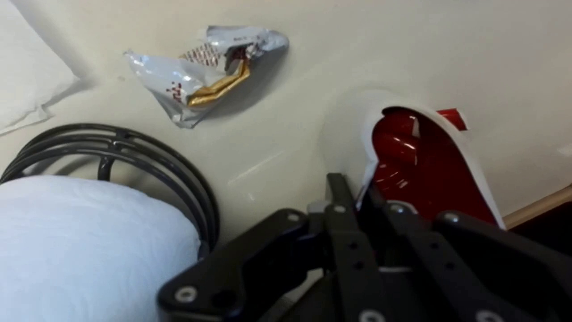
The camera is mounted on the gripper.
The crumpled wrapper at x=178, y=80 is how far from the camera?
~189 millimetres.
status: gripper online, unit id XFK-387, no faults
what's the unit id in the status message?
the unit id is XFK-387.
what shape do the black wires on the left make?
curved, like rings
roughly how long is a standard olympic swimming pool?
50 metres
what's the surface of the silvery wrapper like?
crinkled and shiny
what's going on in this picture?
a black gripper is at a white cup-like object with a shiny red inside, on a pale surface with a crumpled wrapper and a black wire basket holding something white.
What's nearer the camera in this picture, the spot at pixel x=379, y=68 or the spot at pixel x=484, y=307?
The spot at pixel x=484, y=307.
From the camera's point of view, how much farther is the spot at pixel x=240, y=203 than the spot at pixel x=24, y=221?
~116 millimetres.
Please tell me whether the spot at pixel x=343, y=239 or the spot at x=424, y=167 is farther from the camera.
The spot at x=424, y=167.
